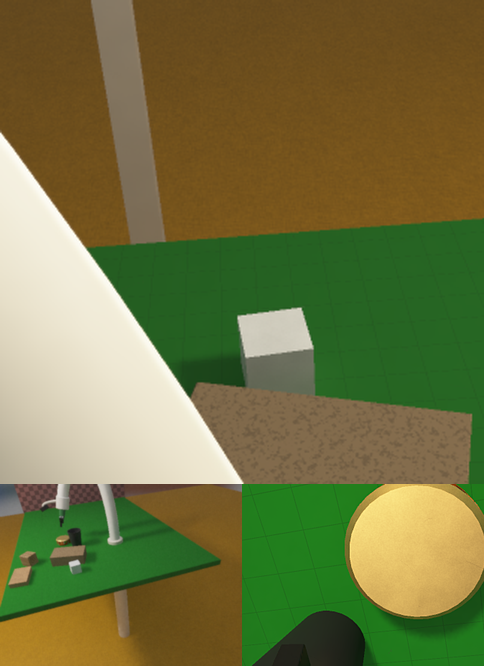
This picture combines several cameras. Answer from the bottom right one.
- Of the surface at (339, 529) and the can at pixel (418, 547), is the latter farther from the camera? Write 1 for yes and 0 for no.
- 0
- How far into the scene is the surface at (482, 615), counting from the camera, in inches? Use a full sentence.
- Seen from the camera, the surface at (482, 615) lies at a depth of 9 in.
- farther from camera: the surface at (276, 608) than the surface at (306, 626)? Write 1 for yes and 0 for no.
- 1
